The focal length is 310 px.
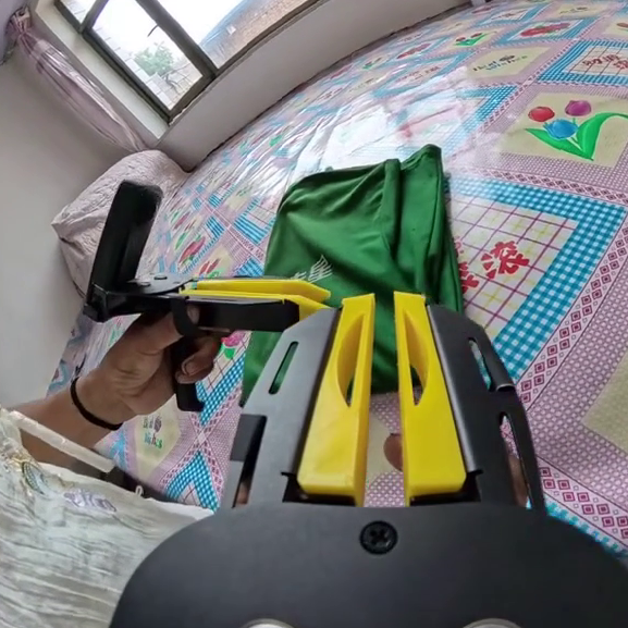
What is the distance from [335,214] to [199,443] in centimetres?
42.2

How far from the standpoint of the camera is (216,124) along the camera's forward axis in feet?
6.649

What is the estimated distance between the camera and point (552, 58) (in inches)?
14.15

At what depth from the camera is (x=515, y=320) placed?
0.227m

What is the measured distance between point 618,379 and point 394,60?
129.4cm

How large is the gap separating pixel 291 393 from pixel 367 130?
2.381 feet

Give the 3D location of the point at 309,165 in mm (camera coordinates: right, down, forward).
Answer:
(-24, -367, 724)

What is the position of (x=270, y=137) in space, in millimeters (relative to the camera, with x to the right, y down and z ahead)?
(-219, -747, 1211)

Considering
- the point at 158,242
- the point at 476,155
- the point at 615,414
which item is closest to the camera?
the point at 615,414

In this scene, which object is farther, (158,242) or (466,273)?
(158,242)

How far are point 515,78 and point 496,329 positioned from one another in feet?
1.774

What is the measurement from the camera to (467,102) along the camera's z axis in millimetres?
448

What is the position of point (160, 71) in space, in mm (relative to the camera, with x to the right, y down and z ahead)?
(-1322, -1812, 1840)

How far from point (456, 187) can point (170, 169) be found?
250.4 cm

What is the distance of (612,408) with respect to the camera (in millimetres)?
146

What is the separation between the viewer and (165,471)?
494 mm

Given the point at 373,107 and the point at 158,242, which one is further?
the point at 158,242

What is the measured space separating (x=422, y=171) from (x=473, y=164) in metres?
0.075

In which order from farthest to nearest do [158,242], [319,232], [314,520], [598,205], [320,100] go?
1. [158,242]
2. [320,100]
3. [319,232]
4. [598,205]
5. [314,520]

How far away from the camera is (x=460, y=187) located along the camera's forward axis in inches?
13.61

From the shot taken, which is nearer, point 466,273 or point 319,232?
point 466,273

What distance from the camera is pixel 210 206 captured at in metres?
1.167

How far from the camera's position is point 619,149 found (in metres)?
0.204
